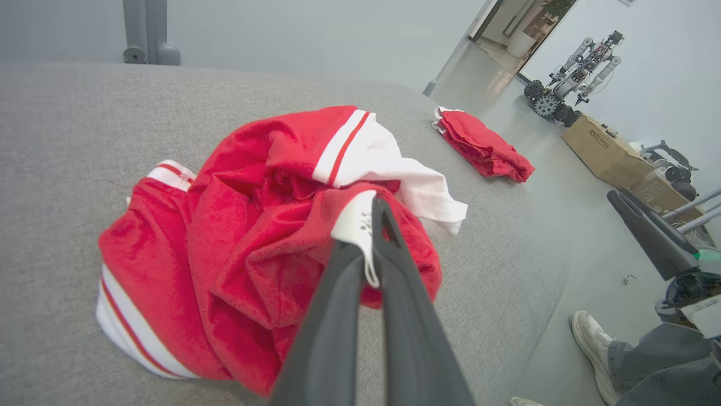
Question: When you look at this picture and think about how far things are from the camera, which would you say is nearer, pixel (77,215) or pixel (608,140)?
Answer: Pixel (77,215) is nearer.

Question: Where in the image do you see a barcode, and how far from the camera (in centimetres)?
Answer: This image doesn't seem to have a barcode in it.

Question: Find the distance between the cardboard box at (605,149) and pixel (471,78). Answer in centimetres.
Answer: Somewhere around 120 cm.

